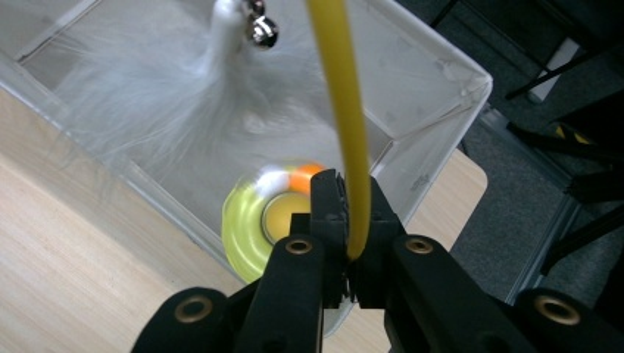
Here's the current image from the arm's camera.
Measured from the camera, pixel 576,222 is 123 centimetres away.
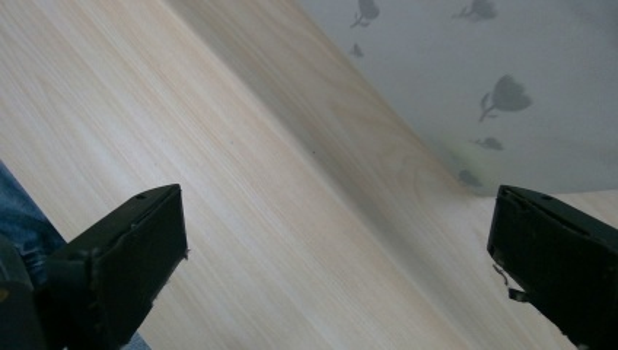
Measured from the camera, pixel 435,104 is 21 centimetres away.
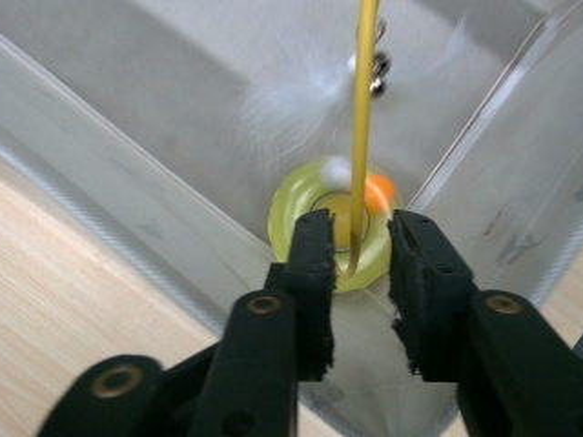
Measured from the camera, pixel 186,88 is 31 centimetres away.
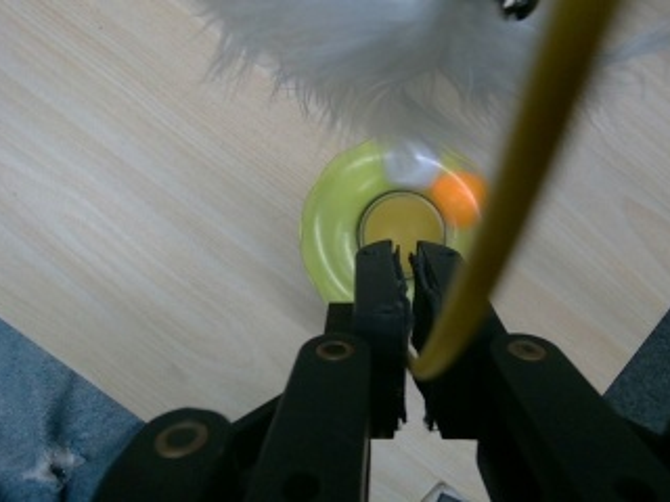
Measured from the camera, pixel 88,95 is 24 centimetres away.
